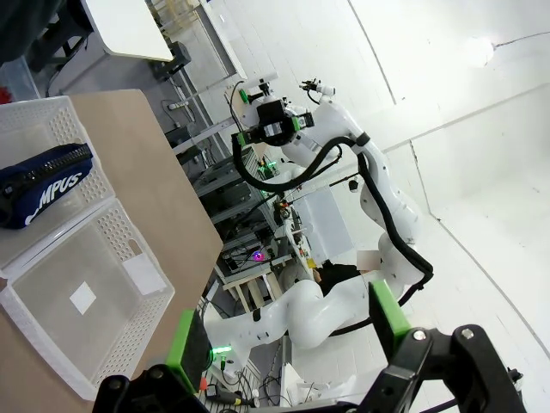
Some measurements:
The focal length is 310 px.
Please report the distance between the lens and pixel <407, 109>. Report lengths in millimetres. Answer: About 3221mm
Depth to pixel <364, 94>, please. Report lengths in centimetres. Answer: About 323.1cm
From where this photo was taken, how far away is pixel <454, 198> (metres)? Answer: About 3.494m
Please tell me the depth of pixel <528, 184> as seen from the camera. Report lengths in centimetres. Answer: About 284.6cm
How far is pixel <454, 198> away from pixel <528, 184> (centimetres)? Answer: About 101.6cm
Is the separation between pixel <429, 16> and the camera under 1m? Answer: No
